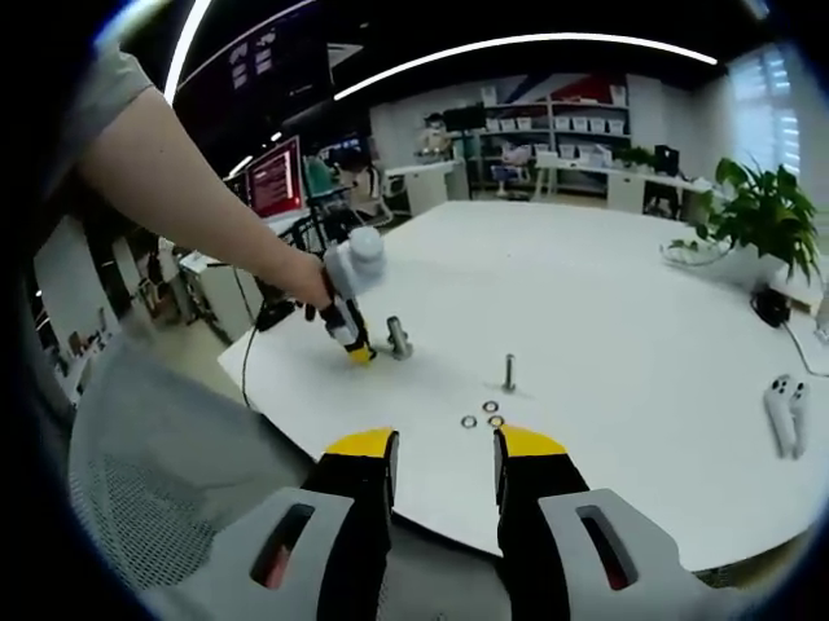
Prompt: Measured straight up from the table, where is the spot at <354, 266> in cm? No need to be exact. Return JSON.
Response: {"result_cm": 17}

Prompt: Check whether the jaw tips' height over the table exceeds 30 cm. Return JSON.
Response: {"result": false}

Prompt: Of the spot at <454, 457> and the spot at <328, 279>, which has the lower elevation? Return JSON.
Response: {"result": "spot at <454, 457>"}

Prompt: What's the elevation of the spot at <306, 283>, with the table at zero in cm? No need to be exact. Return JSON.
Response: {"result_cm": 17}

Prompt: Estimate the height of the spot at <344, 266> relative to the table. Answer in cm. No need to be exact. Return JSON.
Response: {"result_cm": 17}

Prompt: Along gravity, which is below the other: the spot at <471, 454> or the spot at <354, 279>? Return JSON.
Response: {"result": "spot at <471, 454>"}

